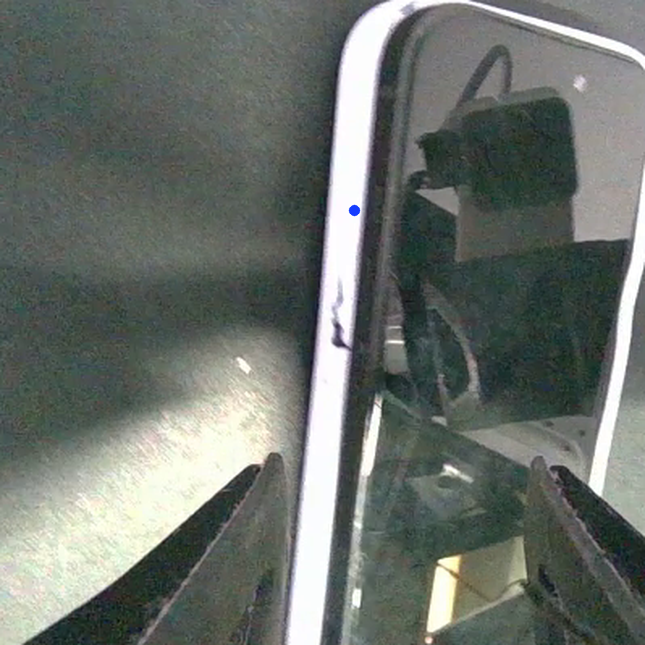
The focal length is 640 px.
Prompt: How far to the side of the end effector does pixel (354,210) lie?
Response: left by 1.0 centimetres

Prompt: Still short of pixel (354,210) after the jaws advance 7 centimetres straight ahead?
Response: no

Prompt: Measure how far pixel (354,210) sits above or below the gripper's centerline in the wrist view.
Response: up by 3.3 centimetres

